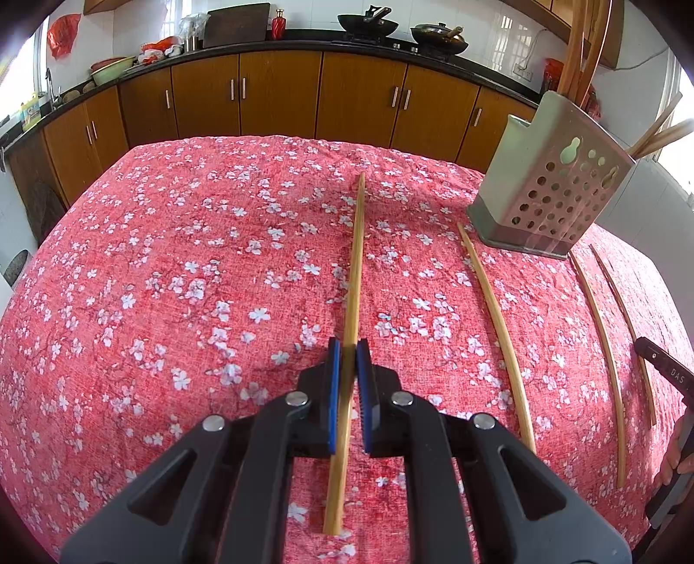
Operator: I'd like to know which is nearer the camera: pixel (391,143) or pixel (513,136).
Robot: Pixel (513,136)
Operator: How far away does pixel (159,116) sit from the point where this was shot? Use centimeters.
Robot: 94.6 centimeters
Operator: Say which is nearer to the lens: pixel (492,200) or pixel (236,335).
Robot: Pixel (236,335)
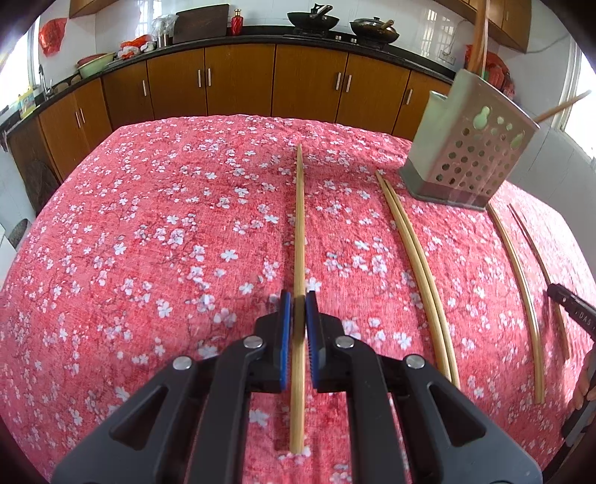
Operator: I'd like to know which is nearer the camera: pixel (453,129) or pixel (482,334).
Robot: Pixel (482,334)
Operator: How far away does pixel (305,272) sit from the point where this was shot? Use centimeters.
Robot: 14.5 centimeters
Operator: Say which is nearer to the lens: pixel (164,285) or pixel (275,206).
Robot: Pixel (164,285)
